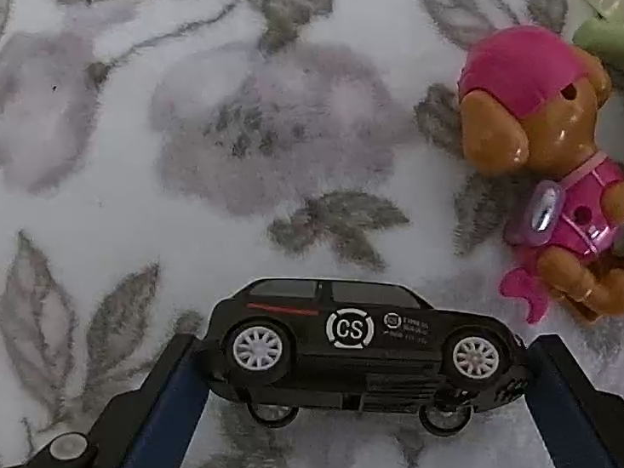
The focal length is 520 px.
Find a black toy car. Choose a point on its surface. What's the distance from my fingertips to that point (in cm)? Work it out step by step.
Where the fingertips would meet: pixel (361, 342), depth ≈ 13.1 cm
Black toy car: pixel (286, 345), depth ≈ 10.0 cm
Ahead = object depth - fingertip depth = 10.0 - 13.1 = -3.1 cm
Right of the fingertips ≈ -1.5 cm
Down from the fingertips ≈ -0.7 cm
Distance = sqrt(ahead^2 + right^2 + down^2) = sqrt((-3.1)^2 + (-1.5)^2 + (-0.7)^2) = 3.5 cm
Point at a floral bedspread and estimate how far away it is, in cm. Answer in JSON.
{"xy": [116, 34], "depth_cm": 15.5}
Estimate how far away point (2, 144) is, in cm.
14.2
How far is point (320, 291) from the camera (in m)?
0.110
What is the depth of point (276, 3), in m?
0.161
